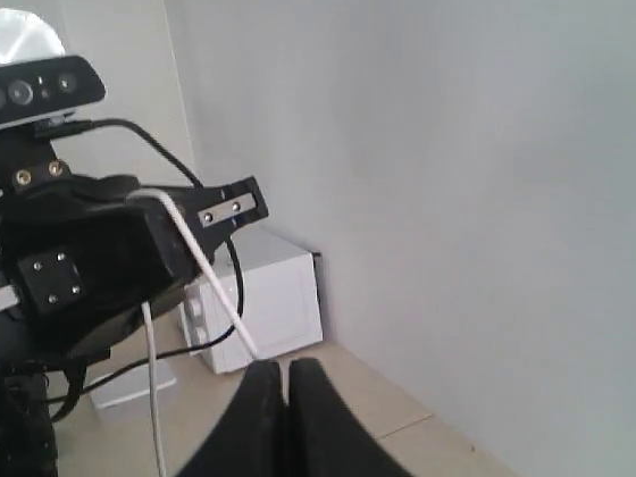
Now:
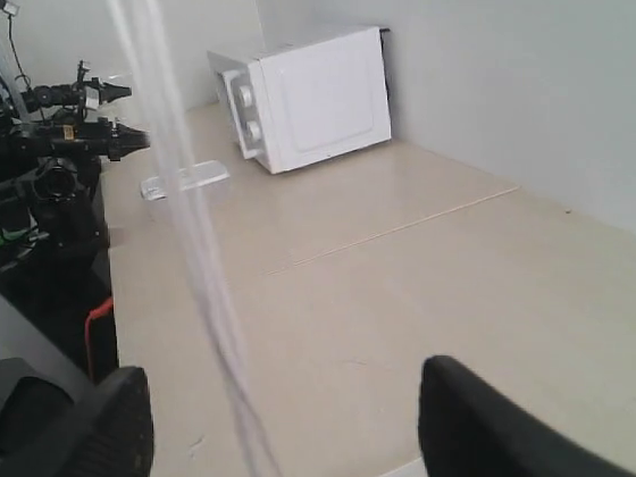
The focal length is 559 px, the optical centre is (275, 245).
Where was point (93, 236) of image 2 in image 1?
[41, 447]
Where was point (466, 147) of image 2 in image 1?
[386, 366]
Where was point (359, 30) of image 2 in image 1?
[295, 255]
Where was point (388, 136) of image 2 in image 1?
[320, 339]
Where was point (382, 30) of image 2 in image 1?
[314, 254]
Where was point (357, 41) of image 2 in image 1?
[293, 264]
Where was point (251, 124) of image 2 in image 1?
[198, 329]
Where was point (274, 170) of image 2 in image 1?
[217, 371]
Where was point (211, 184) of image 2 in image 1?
[161, 390]
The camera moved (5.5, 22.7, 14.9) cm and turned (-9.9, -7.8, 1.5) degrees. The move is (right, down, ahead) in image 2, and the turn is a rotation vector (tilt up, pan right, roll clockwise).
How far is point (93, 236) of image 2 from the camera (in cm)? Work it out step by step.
Match in image 1: (41, 447)
Lens distortion: small
Corrected for the turn = (41, 447) rotated by (9.9, 7.8, -1.5) degrees = (138, 341)
Shift in y = 341 - 236 = 105 px
Pixels from centre = 341 - 245 = 96 px
Depth = (focal length * move down - pixels from centre * move ahead) / shift = (559 * 22.7 - 96 * 14.9) / 105 = (12689.3 - 1430.4) / 105 = 11258.9 / 105 = 107.2 cm
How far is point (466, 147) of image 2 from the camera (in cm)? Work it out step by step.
Match in image 1: (386, 366)
Lens distortion: small
Corrected for the turn = (386, 366) rotated by (9.9, 7.8, -1.5) degrees = (467, 266)
Shift in y = 266 - 147 = 119 px
Pixels from centre = 266 - 245 = 21 px
Depth = (focal length * move down - pixels from centre * move ahead) / shift = (559 * 22.7 - 21 * 14.9) / 119 = (12689.3 - 312.9) / 119 = 12376.4 / 119 = 104.0 cm
